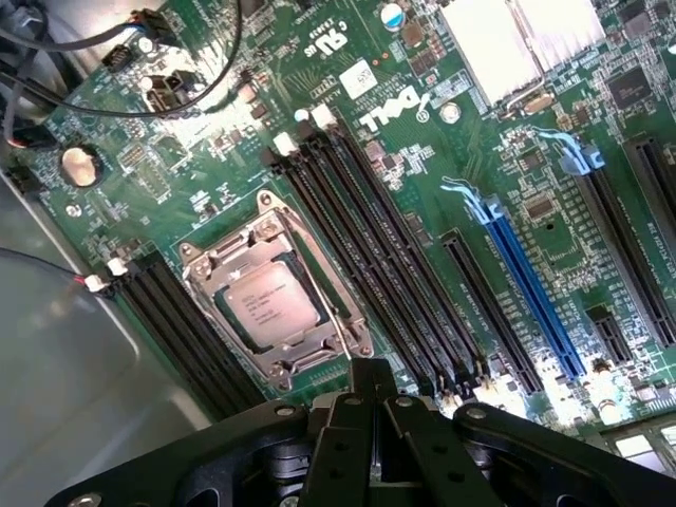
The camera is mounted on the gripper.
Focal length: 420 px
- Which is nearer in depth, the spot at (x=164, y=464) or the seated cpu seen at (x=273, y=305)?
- The spot at (x=164, y=464).
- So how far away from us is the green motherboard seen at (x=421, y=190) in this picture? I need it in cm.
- 19.0 cm.
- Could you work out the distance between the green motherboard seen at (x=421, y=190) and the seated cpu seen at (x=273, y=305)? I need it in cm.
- 9.5 cm.
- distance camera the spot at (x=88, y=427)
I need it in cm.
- 20.5 cm.
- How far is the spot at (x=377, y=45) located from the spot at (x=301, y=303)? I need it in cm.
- 12.5 cm.
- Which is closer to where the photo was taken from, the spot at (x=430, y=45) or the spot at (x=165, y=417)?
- The spot at (x=430, y=45).
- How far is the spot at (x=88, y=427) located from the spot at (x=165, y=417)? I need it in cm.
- 4.9 cm.
